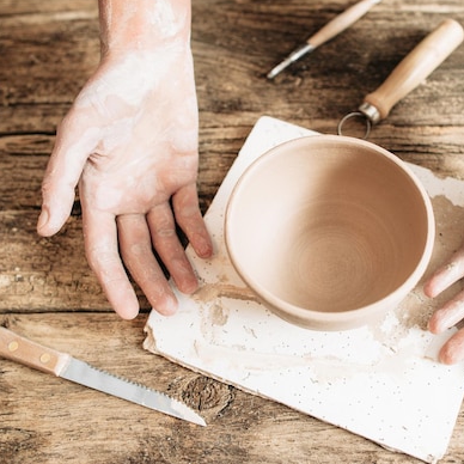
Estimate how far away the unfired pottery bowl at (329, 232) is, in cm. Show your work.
Opposite edges: (224, 232), (435, 232)
Physical size ≈ 14.4 cm
Size in the image = 435 - 224 = 211 px
Focal length ≈ 1080 px
Distance from the camera = focal length × physical size / size in the image = 1080 × 14.4 / 211 = 73.7 cm
